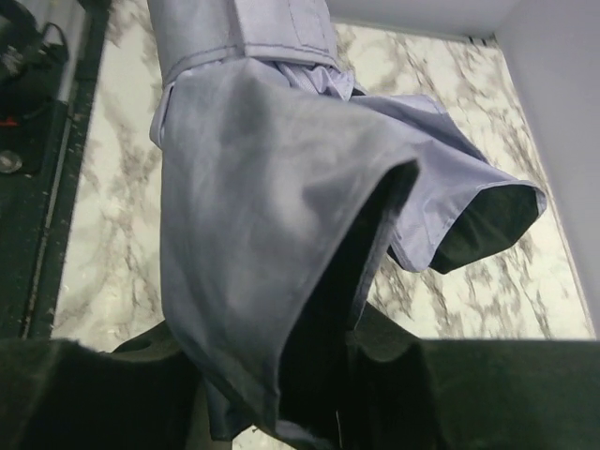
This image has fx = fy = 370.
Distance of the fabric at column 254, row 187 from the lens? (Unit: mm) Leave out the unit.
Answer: 69
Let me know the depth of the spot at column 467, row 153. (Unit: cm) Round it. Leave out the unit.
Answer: 10
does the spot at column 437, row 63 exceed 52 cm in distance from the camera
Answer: Yes.
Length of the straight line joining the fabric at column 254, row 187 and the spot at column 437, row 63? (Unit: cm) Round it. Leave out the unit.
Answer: 71
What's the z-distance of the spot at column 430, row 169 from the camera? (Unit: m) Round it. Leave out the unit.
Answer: 0.10
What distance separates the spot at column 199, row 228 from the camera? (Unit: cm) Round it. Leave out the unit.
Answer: 7
